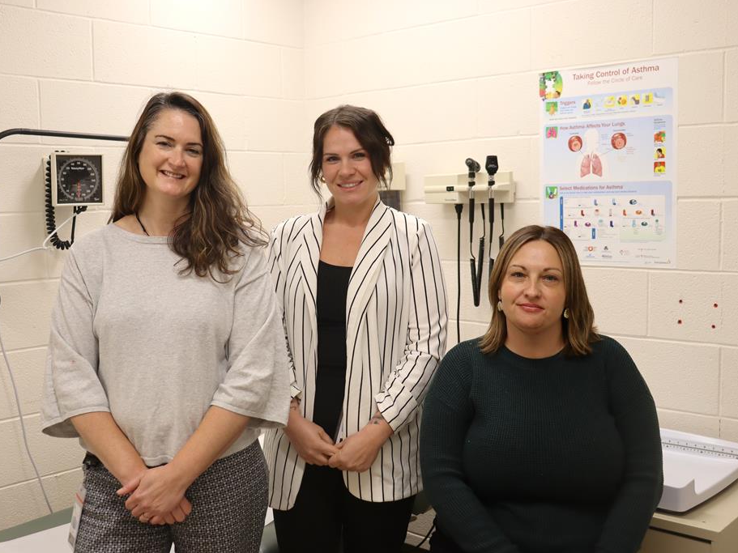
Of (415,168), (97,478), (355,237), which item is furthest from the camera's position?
(415,168)

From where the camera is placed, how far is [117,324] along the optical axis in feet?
5.09

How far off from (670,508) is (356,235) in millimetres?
1053

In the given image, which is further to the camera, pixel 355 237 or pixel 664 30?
pixel 664 30

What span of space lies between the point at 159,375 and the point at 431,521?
190 cm

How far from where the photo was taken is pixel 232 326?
1.65 metres

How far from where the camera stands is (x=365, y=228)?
192 centimetres

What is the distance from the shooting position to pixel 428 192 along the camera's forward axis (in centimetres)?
304

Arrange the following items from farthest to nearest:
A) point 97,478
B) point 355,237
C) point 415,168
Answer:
point 415,168 → point 355,237 → point 97,478

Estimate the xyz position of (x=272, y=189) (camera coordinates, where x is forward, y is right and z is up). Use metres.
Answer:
(3.38, -0.41, 0.37)

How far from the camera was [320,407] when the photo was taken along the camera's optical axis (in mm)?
1876

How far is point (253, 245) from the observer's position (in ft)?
5.69

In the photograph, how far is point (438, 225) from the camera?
310 cm

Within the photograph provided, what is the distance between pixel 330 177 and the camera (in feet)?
6.19

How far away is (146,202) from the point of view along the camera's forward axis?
1694 mm

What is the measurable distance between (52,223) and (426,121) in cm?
144

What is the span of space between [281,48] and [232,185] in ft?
5.96

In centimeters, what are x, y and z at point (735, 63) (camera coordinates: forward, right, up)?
(238, 109, 63)

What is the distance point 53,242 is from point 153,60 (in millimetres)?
799

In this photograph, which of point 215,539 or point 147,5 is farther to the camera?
point 147,5

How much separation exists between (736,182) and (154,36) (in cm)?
206

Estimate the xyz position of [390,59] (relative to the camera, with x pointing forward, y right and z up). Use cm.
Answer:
(321, 9, 87)
